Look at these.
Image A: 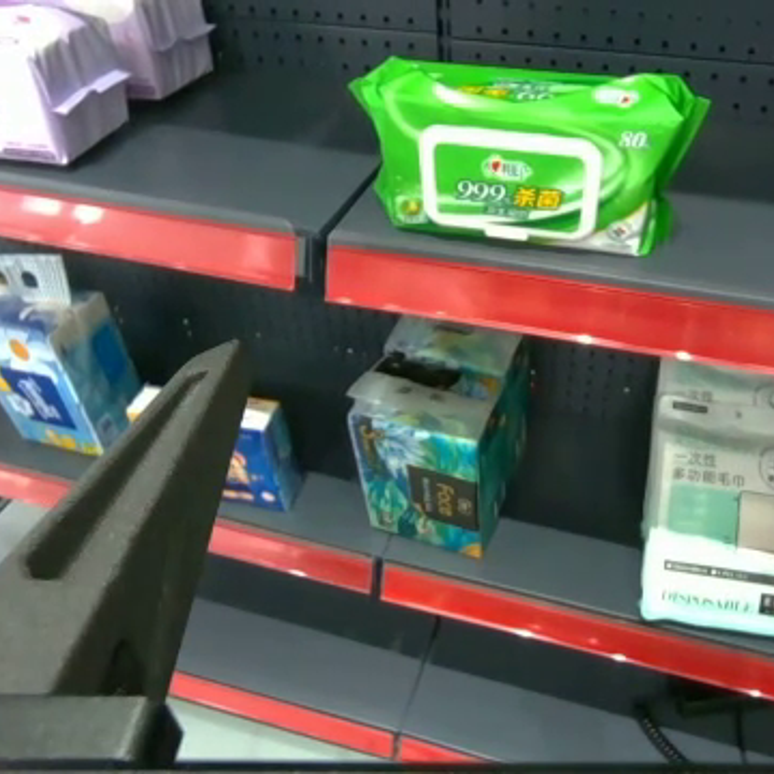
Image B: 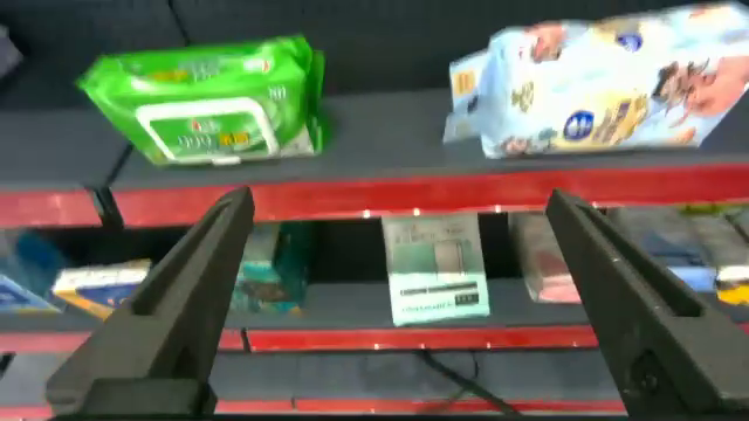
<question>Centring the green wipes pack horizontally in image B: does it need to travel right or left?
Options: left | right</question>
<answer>right</answer>
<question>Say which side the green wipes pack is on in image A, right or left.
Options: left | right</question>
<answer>right</answer>
